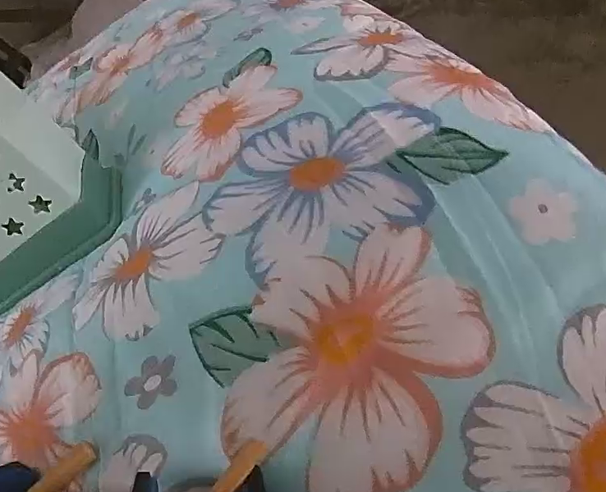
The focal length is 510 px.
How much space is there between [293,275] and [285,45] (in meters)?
0.138

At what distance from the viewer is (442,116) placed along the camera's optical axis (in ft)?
0.486

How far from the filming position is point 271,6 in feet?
0.902

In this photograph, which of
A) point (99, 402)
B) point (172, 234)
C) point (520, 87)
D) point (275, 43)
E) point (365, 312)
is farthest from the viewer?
point (520, 87)

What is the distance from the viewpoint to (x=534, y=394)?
3.62 inches

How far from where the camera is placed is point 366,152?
0.151 metres

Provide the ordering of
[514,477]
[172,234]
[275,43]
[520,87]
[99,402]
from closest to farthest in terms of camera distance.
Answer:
1. [514,477]
2. [99,402]
3. [172,234]
4. [275,43]
5. [520,87]

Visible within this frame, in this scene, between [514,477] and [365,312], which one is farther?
[365,312]

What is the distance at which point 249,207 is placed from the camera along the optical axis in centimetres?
16.2

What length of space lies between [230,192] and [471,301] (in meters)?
0.092

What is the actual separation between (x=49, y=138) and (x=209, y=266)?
0.113 metres

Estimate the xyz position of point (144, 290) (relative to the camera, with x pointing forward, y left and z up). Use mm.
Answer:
(163, 53, -14)

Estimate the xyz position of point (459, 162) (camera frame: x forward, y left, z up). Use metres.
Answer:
(0.134, -0.043, 0.024)

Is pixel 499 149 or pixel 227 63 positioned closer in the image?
pixel 499 149

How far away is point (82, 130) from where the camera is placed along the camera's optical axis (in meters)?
0.278

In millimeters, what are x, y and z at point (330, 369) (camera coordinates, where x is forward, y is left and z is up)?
(115, -7, -28)

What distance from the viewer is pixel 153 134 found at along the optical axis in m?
0.232

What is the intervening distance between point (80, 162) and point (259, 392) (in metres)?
0.158

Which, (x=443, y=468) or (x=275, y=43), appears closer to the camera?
(x=443, y=468)

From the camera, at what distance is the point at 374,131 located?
156 mm

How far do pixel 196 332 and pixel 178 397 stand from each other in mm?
20

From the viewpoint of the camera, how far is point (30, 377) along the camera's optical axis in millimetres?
167

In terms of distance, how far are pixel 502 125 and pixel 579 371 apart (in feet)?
0.253
